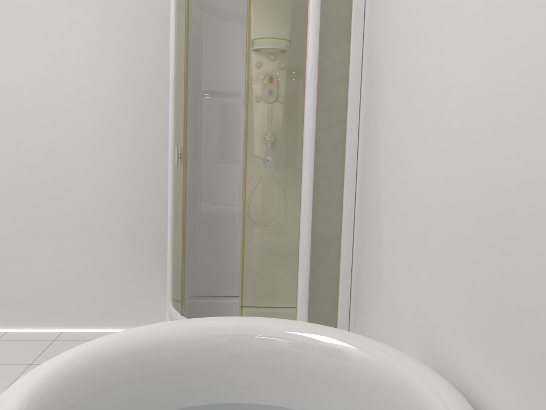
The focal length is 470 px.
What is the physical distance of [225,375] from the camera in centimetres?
133

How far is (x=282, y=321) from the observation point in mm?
1380

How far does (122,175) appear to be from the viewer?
291 cm

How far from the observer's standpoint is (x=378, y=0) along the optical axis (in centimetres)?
189

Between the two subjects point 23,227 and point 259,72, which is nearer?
point 259,72

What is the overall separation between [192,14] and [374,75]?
4.65 ft

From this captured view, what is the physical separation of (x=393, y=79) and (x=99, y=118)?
6.23 ft

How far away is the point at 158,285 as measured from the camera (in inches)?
118

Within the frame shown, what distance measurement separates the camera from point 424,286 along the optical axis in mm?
1369

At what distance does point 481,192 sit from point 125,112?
7.65ft

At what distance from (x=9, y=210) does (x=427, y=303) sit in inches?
101

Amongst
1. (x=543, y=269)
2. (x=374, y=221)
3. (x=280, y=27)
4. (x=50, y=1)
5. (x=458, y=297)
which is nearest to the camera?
(x=543, y=269)

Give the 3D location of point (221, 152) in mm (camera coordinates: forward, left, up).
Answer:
(2926, 318, 325)

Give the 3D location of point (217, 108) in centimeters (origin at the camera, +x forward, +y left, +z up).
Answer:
(290, 34, 59)

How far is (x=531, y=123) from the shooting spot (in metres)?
0.89

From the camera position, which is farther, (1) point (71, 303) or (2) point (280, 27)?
(1) point (71, 303)

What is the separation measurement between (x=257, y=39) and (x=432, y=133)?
3.34ft

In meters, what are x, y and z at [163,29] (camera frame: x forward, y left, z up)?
(2.85, 0.66, 1.06)

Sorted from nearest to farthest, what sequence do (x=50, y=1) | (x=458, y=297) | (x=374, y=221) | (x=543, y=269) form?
1. (x=543, y=269)
2. (x=458, y=297)
3. (x=374, y=221)
4. (x=50, y=1)

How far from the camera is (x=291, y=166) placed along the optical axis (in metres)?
2.09

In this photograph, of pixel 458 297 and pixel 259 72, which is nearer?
pixel 458 297

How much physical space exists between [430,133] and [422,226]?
0.27m

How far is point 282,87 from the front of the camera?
6.74 ft
